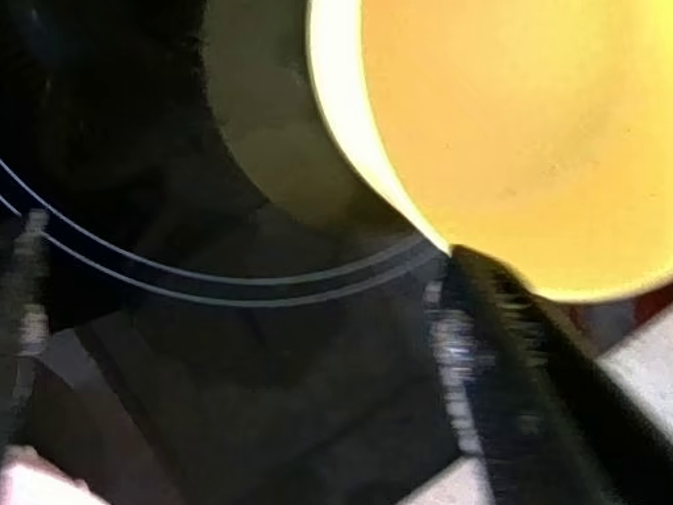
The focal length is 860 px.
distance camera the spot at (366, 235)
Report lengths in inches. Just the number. 9.0
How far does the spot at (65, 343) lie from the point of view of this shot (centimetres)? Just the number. 19.6
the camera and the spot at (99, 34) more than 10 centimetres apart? Yep
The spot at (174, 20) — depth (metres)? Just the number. 0.196
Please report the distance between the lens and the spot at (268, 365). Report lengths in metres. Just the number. 0.222
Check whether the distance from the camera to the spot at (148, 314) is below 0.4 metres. Yep
